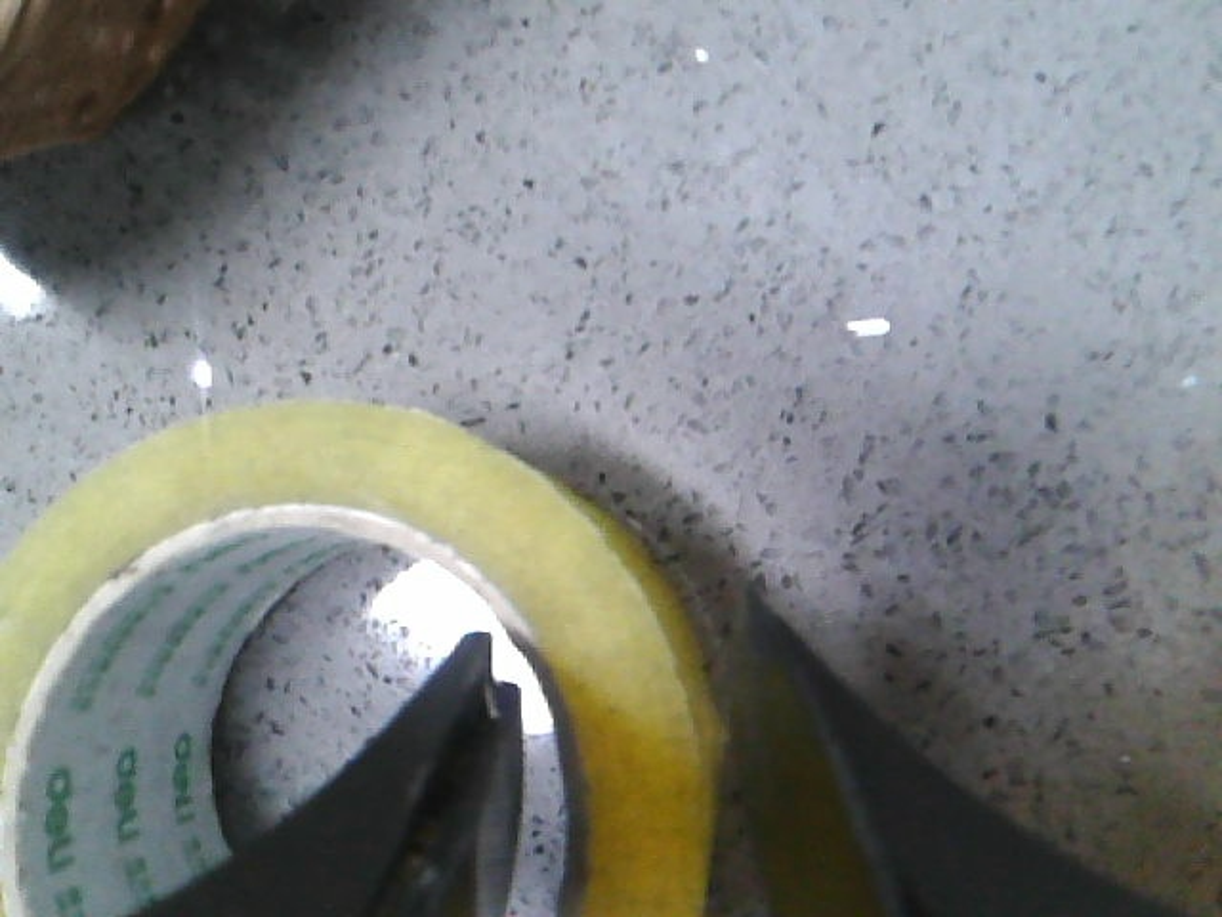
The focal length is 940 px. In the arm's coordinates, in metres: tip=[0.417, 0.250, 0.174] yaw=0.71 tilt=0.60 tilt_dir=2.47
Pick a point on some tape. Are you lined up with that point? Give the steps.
Tape: at (138, 587)
Spot straight below the gripper: (631, 694)
Error right in the picture: about -0.069 m
Error up in the picture: about 0.016 m
Picture right, in the arm's axes = (cos(yaw), sin(yaw)) = (cos(0.71), sin(0.71)) = (0.758, 0.652)
Picture up, in the arm's axes = (-sin(yaw), cos(yaw)) = (-0.652, 0.758)
Move = error right * picture right + error up * picture up = -0.069 * (0.758, 0.652) + 0.016 * (-0.652, 0.758) = (-0.063, -0.033) m
Target = tip + move = (0.417, 0.250) + (-0.063, -0.033) = (0.354, 0.217) m
Length of the move = sqrt((-0.063)^2 + (-0.033)^2) = 0.071 m
Lined up (within 0.02 m)? 0.071 >= 0.02, so no
